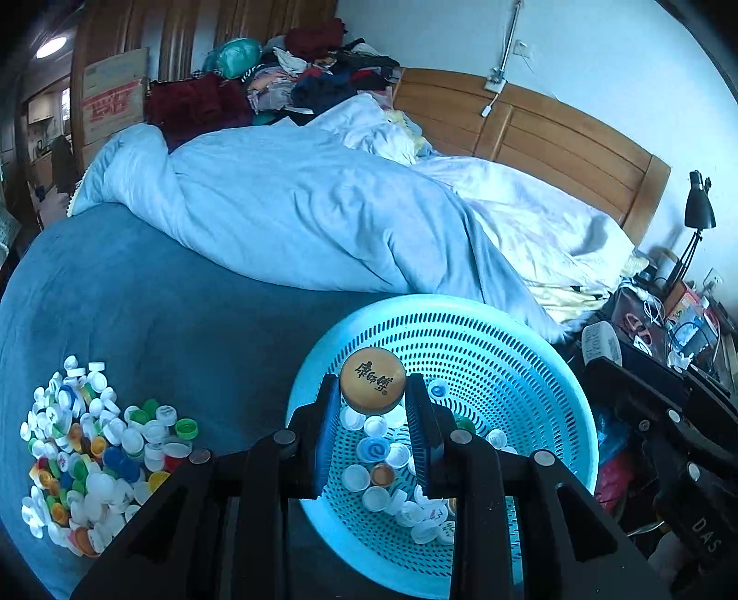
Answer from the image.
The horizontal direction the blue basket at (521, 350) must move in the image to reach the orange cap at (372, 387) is left.
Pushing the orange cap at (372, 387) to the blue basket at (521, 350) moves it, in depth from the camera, farther
